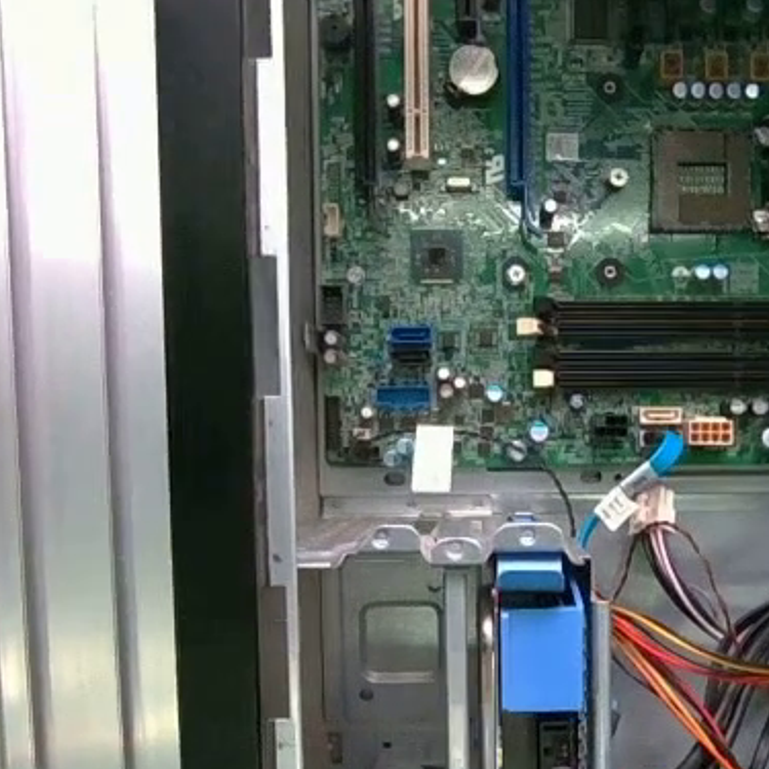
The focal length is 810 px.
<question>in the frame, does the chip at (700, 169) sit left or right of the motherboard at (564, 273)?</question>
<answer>right</answer>
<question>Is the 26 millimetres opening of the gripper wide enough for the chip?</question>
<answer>no</answer>
